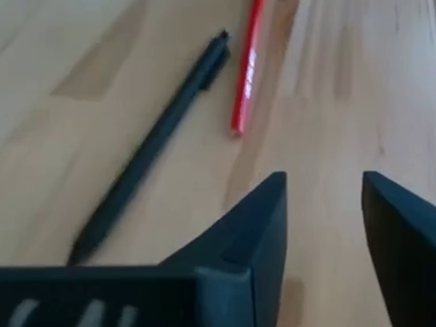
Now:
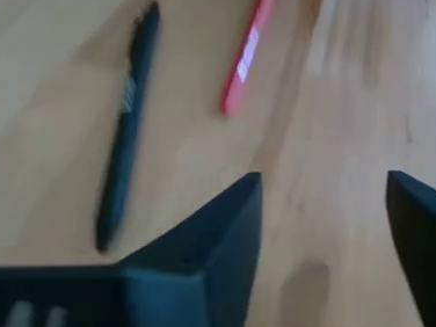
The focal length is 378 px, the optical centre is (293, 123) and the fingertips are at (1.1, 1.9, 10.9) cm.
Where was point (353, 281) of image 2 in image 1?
[328, 297]
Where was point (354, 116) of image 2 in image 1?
[326, 132]
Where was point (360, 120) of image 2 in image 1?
[332, 135]
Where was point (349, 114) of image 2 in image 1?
[321, 130]
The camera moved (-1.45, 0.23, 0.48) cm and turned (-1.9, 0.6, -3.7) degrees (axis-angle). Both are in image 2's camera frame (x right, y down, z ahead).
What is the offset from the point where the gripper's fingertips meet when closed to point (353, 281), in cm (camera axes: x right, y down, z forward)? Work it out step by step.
In image 1: (328, 297)
Lens distortion: small
Corrected for the turn = (328, 297) rotated by (1.9, -0.6, 3.7) degrees = (313, 284)
Disparity in x = 313 − 353 = -40 px
Pixels from centre = 313 − 293 = 20 px
Depth = (focal length × move right − pixels from centre × move ahead) / disparity = (378 × (-1.45) − 20 × 0.48) / (-40) = (-548.1 − 9.6) / (-40) = -557.7 / (-40) = 13.9 cm
Right of the camera = (x − centre x) × depth / focal length = (353 − 293) × 13.9 / 378 = 2.2 cm
Down from the camera = (y − centre y) × depth / focal length = (281 − 123) × 13.9 / 378 = 5.8 cm
From the fingertips = (right, down, depth) − fingertips = (2.2, 5.8, 13.9) − (1.1, 1.9, 10.9) = (1.1, 3.9, 3.0) cm
Between the fingers? no
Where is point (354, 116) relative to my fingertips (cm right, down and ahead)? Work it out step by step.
In image 1: (326, 132)
Lens distortion: small
Corrected for the turn = (326, 132) rotated by (1.9, -0.6, 3.7) degrees = (322, 121)
Disparity in x = 322 − 354 = -32 px
Pixels from centre = 322 − 293 = 29 px
Depth = (focal length × move right − pixels from centre × move ahead) / disparity = (378 × (-1.45) − 29 × 0.48) / (-32) = (-548.1 − 13.92) / (-32) = -562.02 / (-32) = 17.6 cm
Right of the camera = (x − centre x) × depth / focal length = (354 − 293) × 17.6 / 378 = 2.8 cm
Down from the camera = (y − centre y) × depth / focal length = (116 − 123) × 17.6 / 378 = -0.3 cm
From the fingertips = (right, down, depth) − fingertips = (2.8, -0.3, 17.6) − (1.1, 1.9, 10.9) = (1.7, -2.2, 6.7) cm
Between the fingers? no
